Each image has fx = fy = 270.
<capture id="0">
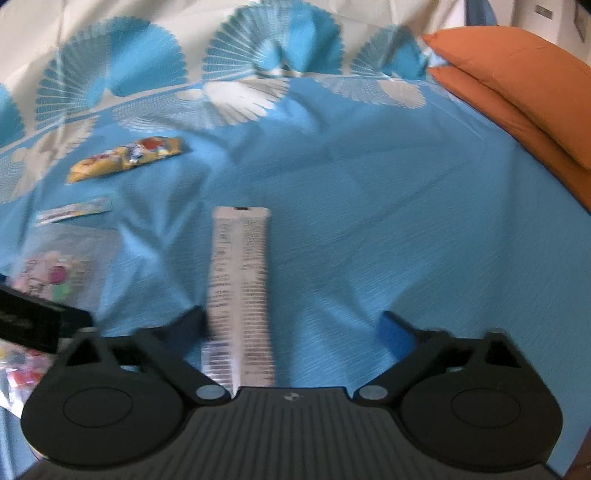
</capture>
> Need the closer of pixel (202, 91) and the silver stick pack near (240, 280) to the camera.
The silver stick pack near (240, 280).
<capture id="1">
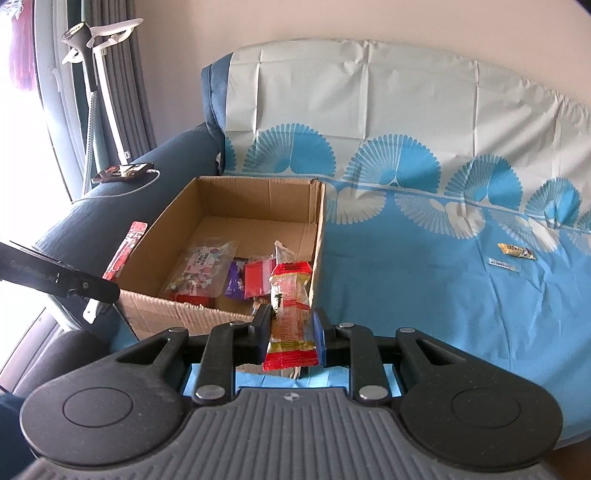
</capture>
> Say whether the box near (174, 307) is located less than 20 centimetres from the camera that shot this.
No.
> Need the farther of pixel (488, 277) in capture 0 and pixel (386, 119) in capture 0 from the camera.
Pixel (386, 119) in capture 0.
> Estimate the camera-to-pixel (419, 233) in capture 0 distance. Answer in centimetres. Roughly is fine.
20 centimetres.
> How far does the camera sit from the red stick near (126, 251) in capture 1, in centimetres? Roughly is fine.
22 centimetres.
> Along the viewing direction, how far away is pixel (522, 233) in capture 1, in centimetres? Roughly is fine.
58 centimetres.
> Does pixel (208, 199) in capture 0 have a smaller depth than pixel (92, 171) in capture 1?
Yes.
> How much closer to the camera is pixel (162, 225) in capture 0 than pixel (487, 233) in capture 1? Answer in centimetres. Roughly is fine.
40 centimetres.
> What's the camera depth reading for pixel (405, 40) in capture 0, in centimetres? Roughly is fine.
47 centimetres.
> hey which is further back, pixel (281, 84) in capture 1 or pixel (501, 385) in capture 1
Pixel (281, 84) in capture 1.
